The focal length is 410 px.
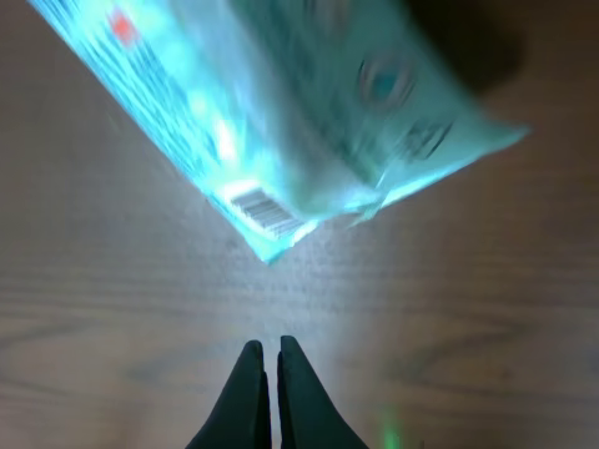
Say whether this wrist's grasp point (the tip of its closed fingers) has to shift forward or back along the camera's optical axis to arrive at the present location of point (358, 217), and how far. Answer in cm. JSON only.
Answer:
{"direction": "forward", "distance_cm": 5.3}

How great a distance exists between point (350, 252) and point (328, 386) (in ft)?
0.311

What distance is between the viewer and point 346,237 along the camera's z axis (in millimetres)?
154

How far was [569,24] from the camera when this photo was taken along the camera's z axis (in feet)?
0.359

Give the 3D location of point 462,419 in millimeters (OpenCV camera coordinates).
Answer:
(89, 108, 232)

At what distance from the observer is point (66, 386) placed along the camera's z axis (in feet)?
0.752

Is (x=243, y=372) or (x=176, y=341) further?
(x=176, y=341)

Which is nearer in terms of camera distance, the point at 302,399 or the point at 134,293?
the point at 302,399

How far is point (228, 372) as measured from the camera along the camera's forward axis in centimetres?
21.2

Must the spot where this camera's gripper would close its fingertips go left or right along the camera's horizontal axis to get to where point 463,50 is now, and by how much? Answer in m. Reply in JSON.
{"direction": "right", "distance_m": 0.053}

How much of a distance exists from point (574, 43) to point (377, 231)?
0.253 ft

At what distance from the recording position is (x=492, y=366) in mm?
200

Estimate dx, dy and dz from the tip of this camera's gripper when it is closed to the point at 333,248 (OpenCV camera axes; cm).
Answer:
(2.2, -2.5, 6.3)

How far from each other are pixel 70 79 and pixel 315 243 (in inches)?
3.93

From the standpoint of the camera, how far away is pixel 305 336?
7.53 inches

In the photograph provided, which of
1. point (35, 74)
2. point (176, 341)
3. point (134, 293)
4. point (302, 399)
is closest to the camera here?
point (302, 399)

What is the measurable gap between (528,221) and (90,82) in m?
0.152

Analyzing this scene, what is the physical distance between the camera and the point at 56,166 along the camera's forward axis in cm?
13.6

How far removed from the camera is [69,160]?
0.135 metres

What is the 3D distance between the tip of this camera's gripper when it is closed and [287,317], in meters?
0.089

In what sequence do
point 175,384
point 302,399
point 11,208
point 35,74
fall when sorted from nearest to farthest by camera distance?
point 302,399 → point 35,74 → point 11,208 → point 175,384

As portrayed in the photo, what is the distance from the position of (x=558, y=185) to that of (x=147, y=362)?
0.653 feet

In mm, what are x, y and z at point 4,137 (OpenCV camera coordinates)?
(-102, -30, 129)

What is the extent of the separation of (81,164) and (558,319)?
7.83 inches

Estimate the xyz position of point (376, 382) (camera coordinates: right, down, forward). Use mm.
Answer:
(39, 81, 212)

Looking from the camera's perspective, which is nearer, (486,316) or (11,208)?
(11,208)

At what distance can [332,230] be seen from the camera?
0.498ft
